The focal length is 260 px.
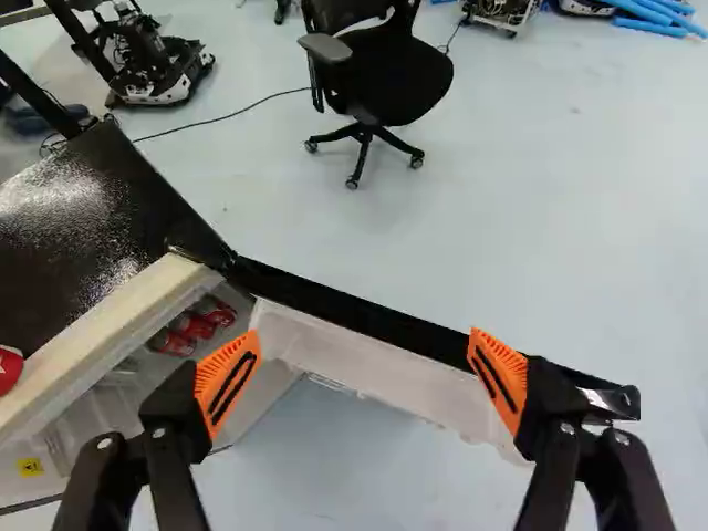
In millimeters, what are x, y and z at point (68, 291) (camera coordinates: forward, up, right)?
(311, -20, -361)

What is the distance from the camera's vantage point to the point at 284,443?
92.1cm

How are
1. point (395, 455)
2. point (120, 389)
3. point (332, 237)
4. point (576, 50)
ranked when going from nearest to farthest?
point (120, 389) < point (395, 455) < point (332, 237) < point (576, 50)

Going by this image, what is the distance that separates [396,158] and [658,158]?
1.51m

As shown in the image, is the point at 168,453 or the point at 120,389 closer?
the point at 168,453

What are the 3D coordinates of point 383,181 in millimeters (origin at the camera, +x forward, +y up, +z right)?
(1441, 510, 101)

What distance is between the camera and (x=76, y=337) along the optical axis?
0.934 ft

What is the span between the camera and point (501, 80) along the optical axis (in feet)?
5.93

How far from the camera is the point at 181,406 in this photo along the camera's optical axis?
0.11 m

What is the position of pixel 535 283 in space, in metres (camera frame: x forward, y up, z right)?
(1.164, -0.037, 0.756)

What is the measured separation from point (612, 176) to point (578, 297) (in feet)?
2.66

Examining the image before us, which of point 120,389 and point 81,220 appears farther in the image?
point 120,389

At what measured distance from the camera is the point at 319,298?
11.95 inches

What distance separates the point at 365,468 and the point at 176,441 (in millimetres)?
997

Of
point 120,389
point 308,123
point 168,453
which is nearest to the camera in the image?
point 168,453

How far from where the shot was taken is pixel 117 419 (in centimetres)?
56.6

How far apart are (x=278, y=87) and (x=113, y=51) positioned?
1385 mm

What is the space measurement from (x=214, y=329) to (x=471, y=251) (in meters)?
1.08

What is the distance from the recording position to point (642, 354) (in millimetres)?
1021

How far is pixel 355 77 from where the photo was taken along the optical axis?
105.4 centimetres

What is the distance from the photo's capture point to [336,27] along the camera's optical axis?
102.3 cm

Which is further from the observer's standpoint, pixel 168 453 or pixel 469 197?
pixel 469 197

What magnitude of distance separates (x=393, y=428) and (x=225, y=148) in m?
1.75
